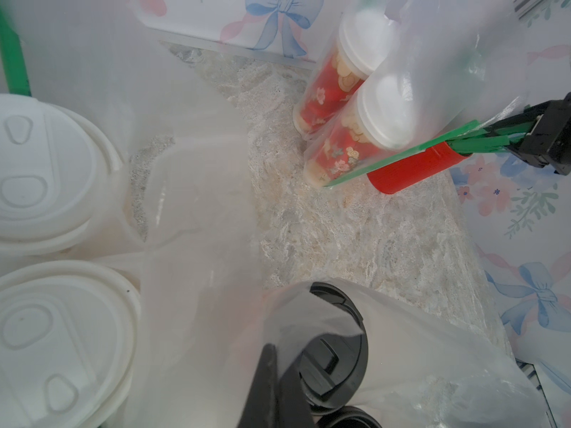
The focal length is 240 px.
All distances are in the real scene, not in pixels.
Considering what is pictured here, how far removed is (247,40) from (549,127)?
47.4 centimetres

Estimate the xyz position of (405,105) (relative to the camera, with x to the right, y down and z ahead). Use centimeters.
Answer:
(12.9, -10.9, 26.3)

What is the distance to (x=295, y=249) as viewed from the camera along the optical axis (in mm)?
386

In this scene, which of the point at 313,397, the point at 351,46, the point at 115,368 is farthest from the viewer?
the point at 351,46

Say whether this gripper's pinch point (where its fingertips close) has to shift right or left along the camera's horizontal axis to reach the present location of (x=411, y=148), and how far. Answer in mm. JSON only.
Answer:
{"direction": "right", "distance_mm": 146}

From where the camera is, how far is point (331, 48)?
0.349 meters

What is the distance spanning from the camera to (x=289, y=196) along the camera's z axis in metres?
0.407

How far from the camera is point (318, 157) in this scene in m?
0.390

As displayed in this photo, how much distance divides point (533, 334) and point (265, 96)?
0.784m

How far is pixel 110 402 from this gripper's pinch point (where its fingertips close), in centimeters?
10.5

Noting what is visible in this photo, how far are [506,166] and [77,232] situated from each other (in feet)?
2.657

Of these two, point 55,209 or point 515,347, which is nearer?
point 55,209

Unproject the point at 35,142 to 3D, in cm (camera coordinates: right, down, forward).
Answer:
(-14.2, -3.8, 13.3)

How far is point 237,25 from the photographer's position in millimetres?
436

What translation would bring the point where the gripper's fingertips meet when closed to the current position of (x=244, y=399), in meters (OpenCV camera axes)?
(-0.029, 0.080, 0.085)

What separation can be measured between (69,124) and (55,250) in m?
0.071

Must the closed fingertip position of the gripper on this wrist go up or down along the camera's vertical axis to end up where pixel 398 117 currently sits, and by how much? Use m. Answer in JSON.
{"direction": "up", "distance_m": 0.153}

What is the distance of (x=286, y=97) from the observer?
1.507ft

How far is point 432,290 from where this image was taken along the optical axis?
485 millimetres

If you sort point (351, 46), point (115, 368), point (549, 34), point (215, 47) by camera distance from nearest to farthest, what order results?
point (115, 368) < point (351, 46) < point (215, 47) < point (549, 34)

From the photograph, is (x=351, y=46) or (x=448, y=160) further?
(x=448, y=160)

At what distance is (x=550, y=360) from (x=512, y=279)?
171mm

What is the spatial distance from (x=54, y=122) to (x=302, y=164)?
0.341 meters

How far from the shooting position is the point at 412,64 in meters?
0.245

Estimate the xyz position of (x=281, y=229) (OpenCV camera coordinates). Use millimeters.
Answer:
(-8, 24, 384)

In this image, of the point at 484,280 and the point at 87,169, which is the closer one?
the point at 87,169

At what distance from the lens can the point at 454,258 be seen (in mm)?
539
